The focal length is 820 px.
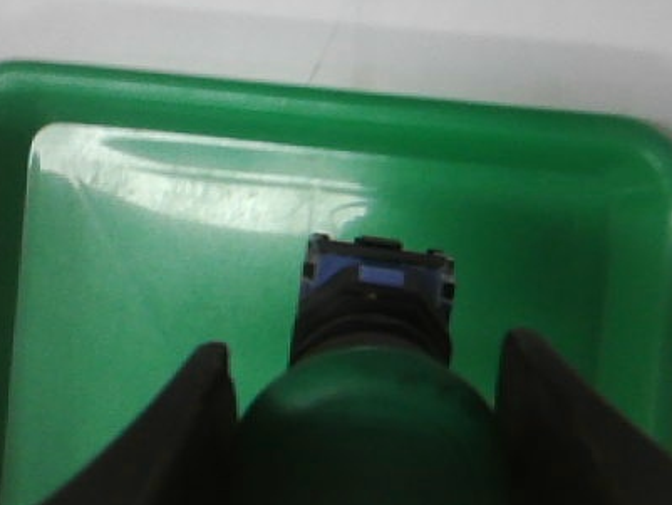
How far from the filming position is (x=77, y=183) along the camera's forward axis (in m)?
0.306

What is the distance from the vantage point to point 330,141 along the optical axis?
11.32 inches

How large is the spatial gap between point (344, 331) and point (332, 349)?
0.018 m

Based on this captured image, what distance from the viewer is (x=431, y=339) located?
5.80 inches

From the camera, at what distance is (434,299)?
0.532 feet

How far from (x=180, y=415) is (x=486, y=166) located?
0.704 feet

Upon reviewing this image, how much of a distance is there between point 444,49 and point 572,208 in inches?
2.86

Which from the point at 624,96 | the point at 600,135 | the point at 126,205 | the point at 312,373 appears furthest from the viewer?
the point at 126,205

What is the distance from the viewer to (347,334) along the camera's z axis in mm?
133

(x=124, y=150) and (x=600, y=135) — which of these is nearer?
(x=600, y=135)

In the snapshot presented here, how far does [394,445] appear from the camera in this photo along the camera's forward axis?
111 mm

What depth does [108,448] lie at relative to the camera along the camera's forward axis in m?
0.089

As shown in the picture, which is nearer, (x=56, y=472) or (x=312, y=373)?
(x=312, y=373)

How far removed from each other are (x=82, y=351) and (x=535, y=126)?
0.182m

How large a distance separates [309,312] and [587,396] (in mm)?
66

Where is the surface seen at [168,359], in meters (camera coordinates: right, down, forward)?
(-0.062, 0.039, 0.312)

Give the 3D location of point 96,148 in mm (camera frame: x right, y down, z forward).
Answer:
(-88, -38, 303)

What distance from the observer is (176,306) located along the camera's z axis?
0.309 metres

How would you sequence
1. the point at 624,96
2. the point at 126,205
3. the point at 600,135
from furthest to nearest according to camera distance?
the point at 126,205 > the point at 624,96 > the point at 600,135

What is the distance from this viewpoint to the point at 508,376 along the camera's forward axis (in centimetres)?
10.6

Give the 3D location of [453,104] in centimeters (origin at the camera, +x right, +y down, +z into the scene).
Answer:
(3.8, -4.8, 26.5)

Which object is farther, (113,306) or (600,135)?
(113,306)
